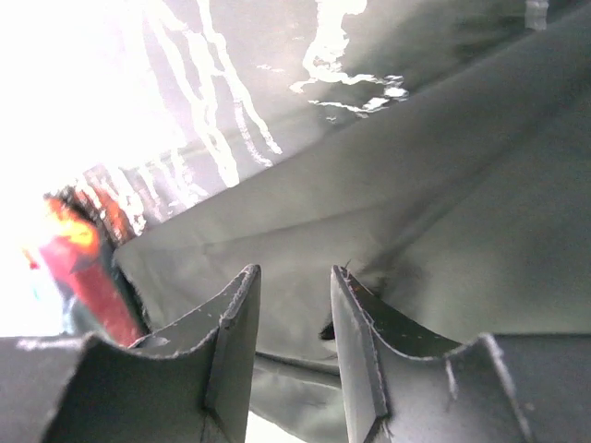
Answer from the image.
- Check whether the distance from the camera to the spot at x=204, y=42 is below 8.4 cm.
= no
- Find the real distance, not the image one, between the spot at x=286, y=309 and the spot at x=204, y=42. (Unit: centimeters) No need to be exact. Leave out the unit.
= 17
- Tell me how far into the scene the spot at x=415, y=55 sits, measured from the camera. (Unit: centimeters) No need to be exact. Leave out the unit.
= 12
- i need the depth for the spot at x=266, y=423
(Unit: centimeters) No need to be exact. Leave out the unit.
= 38
